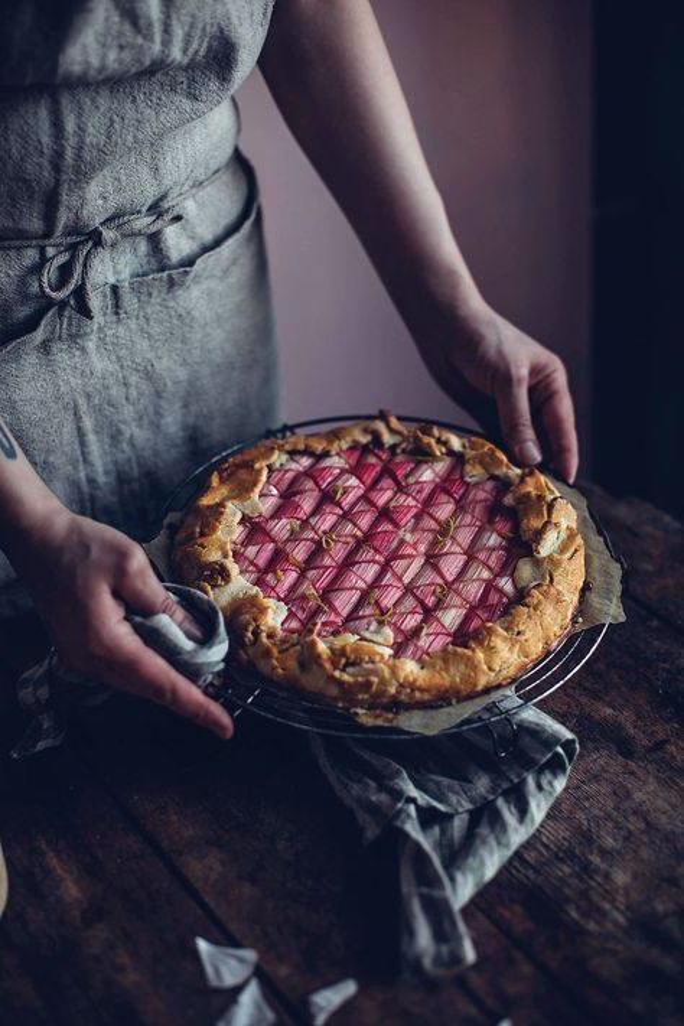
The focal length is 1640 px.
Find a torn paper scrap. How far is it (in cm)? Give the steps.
Location: (225, 964)
Opposite edges: (198, 954), (251, 973)
Size in pixels = sqrt((251 - 198)^2 + (973 - 954)^2) = 56 px
Real size: about 3.3 cm
Distance from the camera = focal length * real size / size in pixels = 1640 * 3.3 / 56 = 96.6 cm
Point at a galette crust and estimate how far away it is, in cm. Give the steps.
Location: (373, 657)
Opposite edges: (173, 562), (580, 590)
Size in pixels = sqrt((580 - 173)^2 + (590 - 562)^2) = 408 px
Real size: about 26.7 cm
Distance from the camera = focal length * real size / size in pixels = 1640 * 26.7 / 408 = 107.3 cm
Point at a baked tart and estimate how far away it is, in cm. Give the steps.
Location: (384, 562)
Opposite edges: (173, 541), (580, 582)
Size in pixels = sqrt((580 - 173)^2 + (582 - 541)^2) = 409 px
Real size: about 27.7 cm
Distance from the camera = focal length * real size / size in pixels = 1640 * 27.7 / 409 = 111.1 cm
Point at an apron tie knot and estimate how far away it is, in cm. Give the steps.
Location: (91, 251)
Opposite edges: (44, 295), (172, 208)
Size in pixels = sqrt((172 - 44)^2 + (295 - 208)^2) = 155 px
Real size: about 10.4 cm
Distance from the camera = focal length * real size / size in pixels = 1640 * 10.4 / 155 = 110.0 cm
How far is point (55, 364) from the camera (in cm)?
113.1
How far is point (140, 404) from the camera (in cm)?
119.9
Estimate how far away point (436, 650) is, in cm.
104.7
